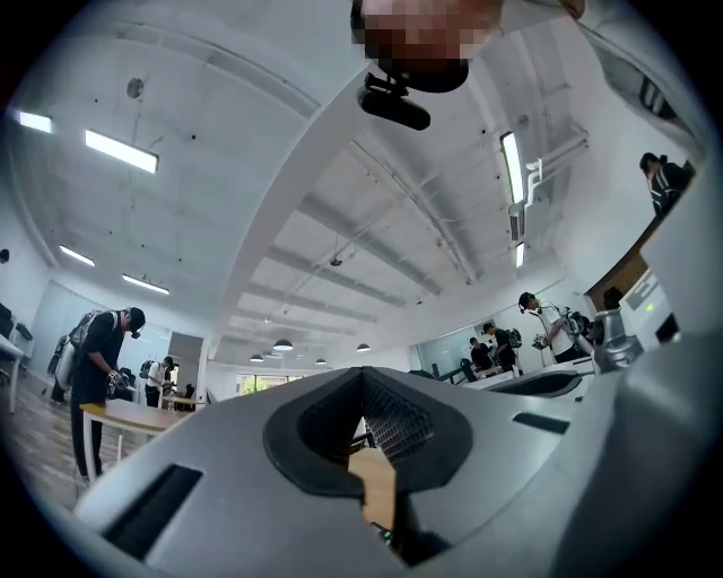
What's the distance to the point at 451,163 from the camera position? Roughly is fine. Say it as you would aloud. two hundred two centimetres
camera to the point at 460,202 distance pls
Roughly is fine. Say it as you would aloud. two hundred sixty-six centimetres
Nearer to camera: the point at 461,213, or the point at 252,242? the point at 252,242
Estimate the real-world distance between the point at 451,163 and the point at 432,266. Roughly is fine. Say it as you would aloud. three hundred centimetres
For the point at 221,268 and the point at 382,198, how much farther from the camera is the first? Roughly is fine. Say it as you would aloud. seventy-eight centimetres
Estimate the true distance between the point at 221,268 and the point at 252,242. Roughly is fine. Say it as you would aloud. three hundred thirty-two centimetres
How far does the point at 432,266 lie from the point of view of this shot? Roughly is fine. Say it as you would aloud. four hundred sixty-four centimetres
